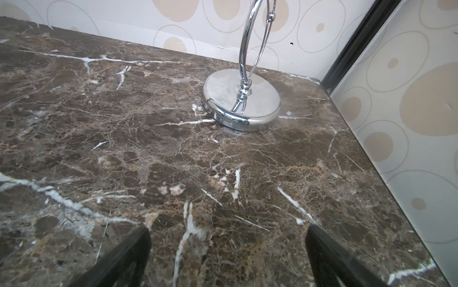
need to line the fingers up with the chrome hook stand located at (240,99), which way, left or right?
right
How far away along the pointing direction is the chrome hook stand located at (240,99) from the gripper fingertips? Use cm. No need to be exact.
21 cm
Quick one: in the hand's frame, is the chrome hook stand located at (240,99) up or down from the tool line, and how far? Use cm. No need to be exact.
3 cm up
